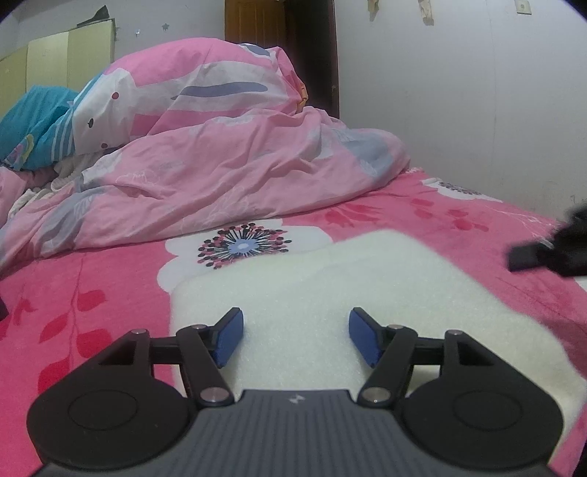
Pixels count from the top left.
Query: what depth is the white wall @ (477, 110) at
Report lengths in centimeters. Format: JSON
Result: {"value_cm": 99.3}
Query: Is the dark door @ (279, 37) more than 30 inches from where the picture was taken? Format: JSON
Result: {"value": true}
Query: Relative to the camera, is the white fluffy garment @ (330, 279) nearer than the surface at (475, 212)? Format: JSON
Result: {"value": true}
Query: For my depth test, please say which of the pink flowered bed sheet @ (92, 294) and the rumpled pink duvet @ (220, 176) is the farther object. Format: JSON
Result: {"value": "rumpled pink duvet"}
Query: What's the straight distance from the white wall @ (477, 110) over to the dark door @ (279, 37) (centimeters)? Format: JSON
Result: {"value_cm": 191.2}
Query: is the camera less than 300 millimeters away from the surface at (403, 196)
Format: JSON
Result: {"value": false}
